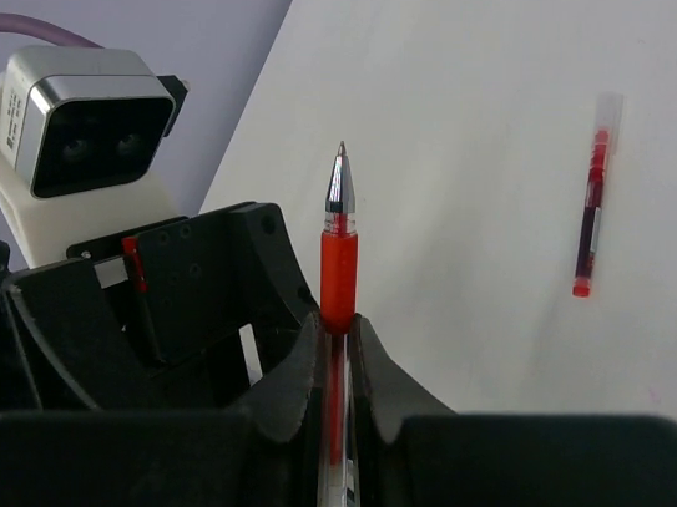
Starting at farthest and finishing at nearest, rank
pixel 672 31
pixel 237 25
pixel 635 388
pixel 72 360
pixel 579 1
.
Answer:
pixel 237 25 → pixel 579 1 → pixel 672 31 → pixel 635 388 → pixel 72 360

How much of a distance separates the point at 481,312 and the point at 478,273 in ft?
0.097

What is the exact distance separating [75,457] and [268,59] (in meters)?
0.719

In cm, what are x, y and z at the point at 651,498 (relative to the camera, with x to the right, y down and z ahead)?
(2.0, 1.6, 3.0)

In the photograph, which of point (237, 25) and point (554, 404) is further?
point (237, 25)

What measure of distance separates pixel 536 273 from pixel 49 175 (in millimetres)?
286

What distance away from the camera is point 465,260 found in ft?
1.209

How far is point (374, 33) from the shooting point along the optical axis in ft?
1.763

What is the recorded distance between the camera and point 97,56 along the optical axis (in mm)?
153

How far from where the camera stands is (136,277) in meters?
0.169

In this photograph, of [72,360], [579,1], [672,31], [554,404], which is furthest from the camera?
[579,1]

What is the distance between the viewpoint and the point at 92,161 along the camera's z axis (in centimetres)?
16.3

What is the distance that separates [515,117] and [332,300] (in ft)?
0.986

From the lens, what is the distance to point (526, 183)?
354 millimetres

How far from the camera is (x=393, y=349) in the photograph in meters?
0.389

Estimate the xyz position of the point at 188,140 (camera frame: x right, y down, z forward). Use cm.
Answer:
(-21.1, -16.0, 69.5)

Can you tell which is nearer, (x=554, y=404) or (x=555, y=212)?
(x=554, y=404)

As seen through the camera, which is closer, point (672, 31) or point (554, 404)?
point (554, 404)

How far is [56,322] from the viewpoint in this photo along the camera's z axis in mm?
133

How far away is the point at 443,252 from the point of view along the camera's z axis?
38.6 cm

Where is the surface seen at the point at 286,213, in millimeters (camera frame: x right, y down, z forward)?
(-58, -44, 544)

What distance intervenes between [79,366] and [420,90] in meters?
0.404

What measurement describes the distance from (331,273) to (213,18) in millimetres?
650
